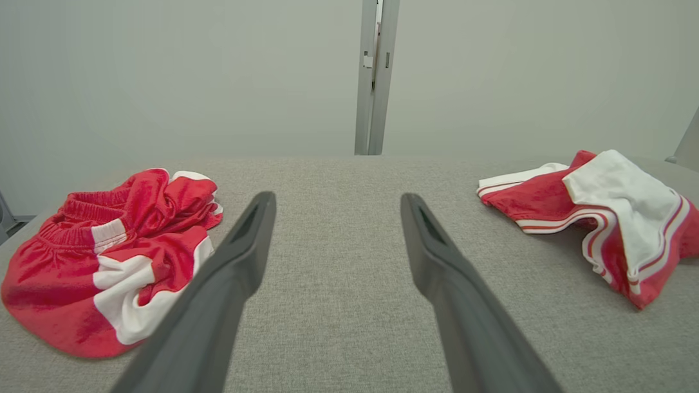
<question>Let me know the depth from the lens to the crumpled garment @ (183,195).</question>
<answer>31 cm.</answer>
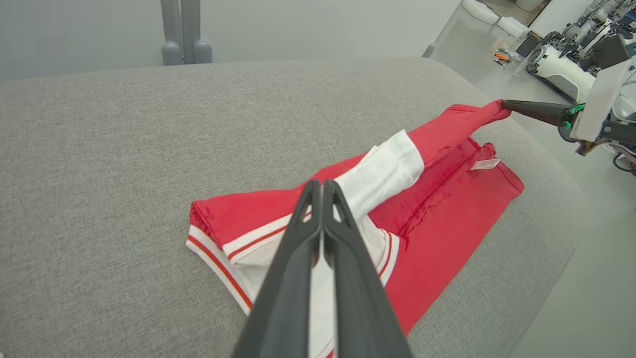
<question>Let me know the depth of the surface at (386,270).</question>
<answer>24 cm.</answer>
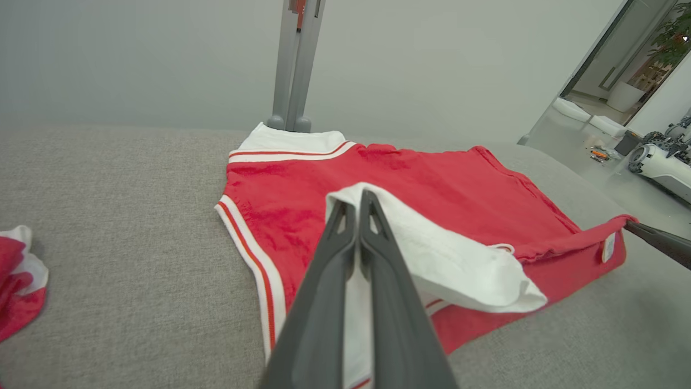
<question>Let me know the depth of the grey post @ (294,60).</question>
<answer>58 cm.</answer>
